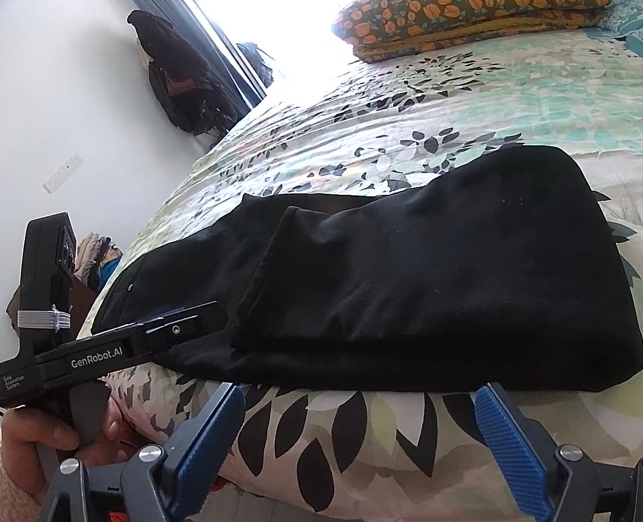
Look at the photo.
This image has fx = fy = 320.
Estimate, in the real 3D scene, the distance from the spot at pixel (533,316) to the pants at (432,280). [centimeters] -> approx. 6.2 centimeters
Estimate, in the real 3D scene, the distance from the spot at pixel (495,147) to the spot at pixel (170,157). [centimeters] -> approx. 259.4 centimeters
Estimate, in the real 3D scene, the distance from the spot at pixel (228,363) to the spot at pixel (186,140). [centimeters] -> approx. 274.5 centimeters
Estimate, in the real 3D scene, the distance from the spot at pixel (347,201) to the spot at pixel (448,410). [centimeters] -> approx. 22.5 centimeters
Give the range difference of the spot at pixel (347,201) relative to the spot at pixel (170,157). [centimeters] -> approx. -201.9 centimeters
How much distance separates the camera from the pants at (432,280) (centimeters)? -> approx. 17.0 centimeters
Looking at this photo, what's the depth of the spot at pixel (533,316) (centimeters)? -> approx. 11.9 centimeters
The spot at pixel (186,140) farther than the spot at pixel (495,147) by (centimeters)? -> approx. 217.2 centimeters
